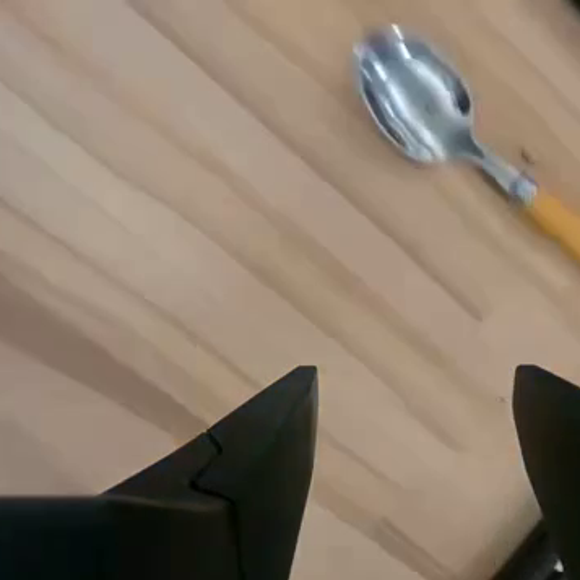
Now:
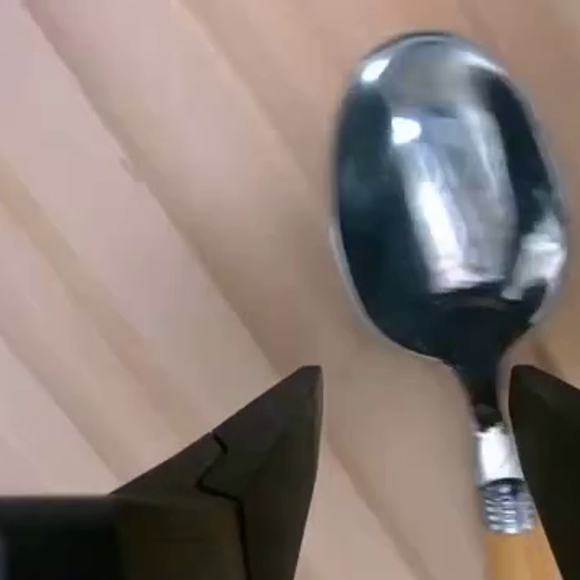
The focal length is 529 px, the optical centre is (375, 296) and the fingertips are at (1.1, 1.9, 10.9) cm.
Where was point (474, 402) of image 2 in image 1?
[474, 162]
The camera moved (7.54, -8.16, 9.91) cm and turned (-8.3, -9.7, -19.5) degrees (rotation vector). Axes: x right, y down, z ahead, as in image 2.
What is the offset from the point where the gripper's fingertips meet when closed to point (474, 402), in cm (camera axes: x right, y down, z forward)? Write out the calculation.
Match in image 1: (474, 162)
Lens distortion: small
Corrected for the turn = (474, 162) rotated by (8.3, 9.7, 19.5) degrees = (634, 130)
Parallax in y = 130 - 402 = -272 px
Pixels from centre = 130 - 296 = -166 px
Depth = (focal length * move down - pixels from centre * move ahead) / parallax = (529 * (-8.16) - (-166) * 9.91) / (-272) = (-4316.64 - (-1645.06)) / (-272) = -2671.58 / (-272) = 9.8 cm
Right of the camera = (x - centre x) * depth / focal length = (474 - 375) * 9.8 / 529 = 1.8 cm
Down from the camera = (y - centre y) * depth / focal length = (402 - 296) * 9.8 / 529 = 2.0 cm
From the fingertips = (right, down, depth) - fingertips = (1.8, 2.0, 9.8) - (1.1, 1.9, 10.9) = (0.7, 0.1, -1.1) cm
If I closed now, would that point be between the fingertips? yes
